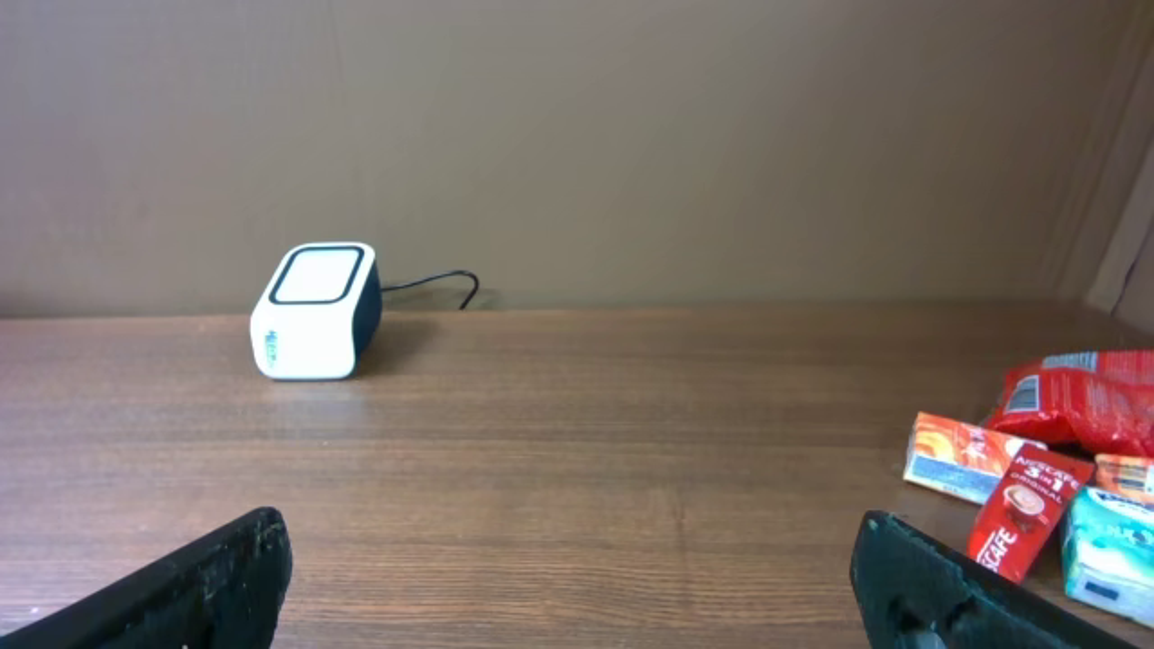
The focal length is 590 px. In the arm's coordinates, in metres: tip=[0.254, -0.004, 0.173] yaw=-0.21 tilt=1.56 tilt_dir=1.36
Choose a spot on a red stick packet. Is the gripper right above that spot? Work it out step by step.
Red stick packet: pixel (1043, 478)
Spot straight below the gripper: below the picture
Error right in the picture ≈ 0.263 m
Error up in the picture ≈ 0.189 m
Picture right, in the arm's axes = (cos(yaw), sin(yaw)) = (cos(-0.21), sin(-0.21)) = (0.978, -0.208)
Picture up, in the arm's axes = (-sin(yaw), cos(yaw)) = (0.208, 0.978)
Move = error right * picture right + error up * picture up = 0.263 * (0.978, -0.208) + 0.189 * (0.208, 0.978) = (0.297, 0.130) m
Goal = tip + move = (0.254, -0.004) + (0.297, 0.130) = (0.551, 0.126) m
Distance to move = sqrt(0.297^2 + 0.130^2) = 0.324 m
Lined up (within 0.02 m)? 0.324 >= 0.02, so no
